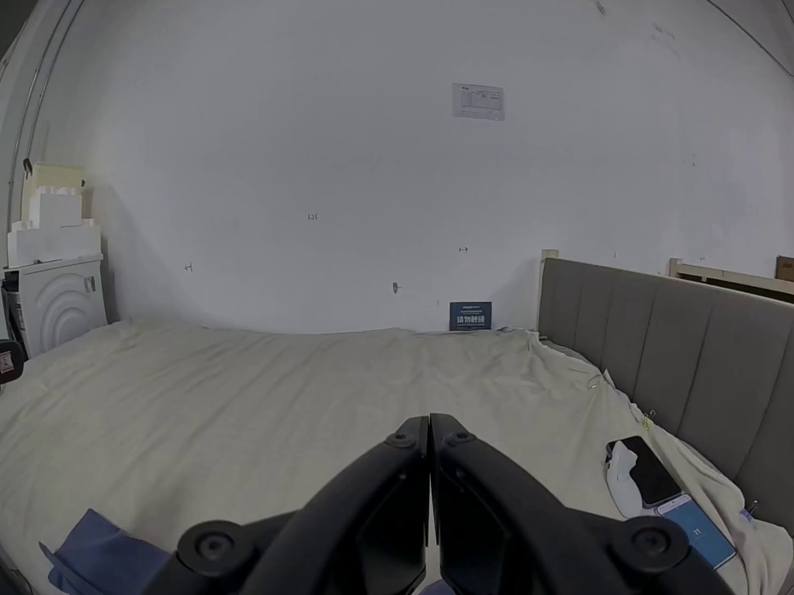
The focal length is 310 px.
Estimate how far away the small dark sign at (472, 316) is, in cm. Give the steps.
Actual span ~ 17.4 cm
Edges: (450, 316), (491, 316)
Span in pixels = 491 - 450 = 41 px
Depth = focal length * actual span / span in pixels = 310 * 17.4 / 41 = 131.6 cm
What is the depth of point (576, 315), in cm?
87.3
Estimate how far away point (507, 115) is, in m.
1.157
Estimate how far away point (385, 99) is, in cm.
110.2
